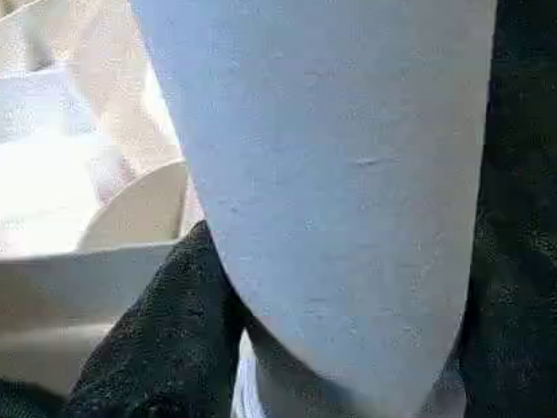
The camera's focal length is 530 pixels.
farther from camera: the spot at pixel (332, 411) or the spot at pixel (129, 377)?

The spot at pixel (332, 411), I'd say.

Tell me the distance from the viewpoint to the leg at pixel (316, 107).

Close to 5.8 cm.

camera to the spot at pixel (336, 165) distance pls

Somewhere near 6.3 cm.

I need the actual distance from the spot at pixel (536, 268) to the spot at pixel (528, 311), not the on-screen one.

Best guess: 1.0 cm.

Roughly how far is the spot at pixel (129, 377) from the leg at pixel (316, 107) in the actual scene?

approx 4.0 cm

